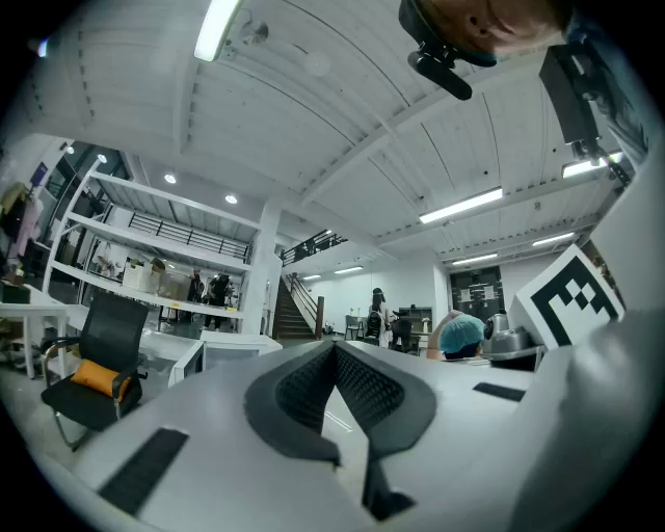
(1) Is the point at (420, 291) more in the foreground than the point at (343, 303)?
[A] Yes [B] No
Solution: A
(2) Is the point at (327, 314) more in the foreground than the point at (237, 157)?
[A] Yes [B] No
Solution: B
(3) Is the point at (396, 277) more in the foreground than the point at (241, 169)?
[A] Yes [B] No
Solution: B
(4) Could you check if the point at (306, 184) is closer to the camera than 4.4m?
[A] Yes [B] No
Solution: A
(5) What is the distance between the point at (396, 277) and the point at (420, 291), measured point to point?
[A] 1.63m [B] 0.78m [C] 0.37m
Solution: B
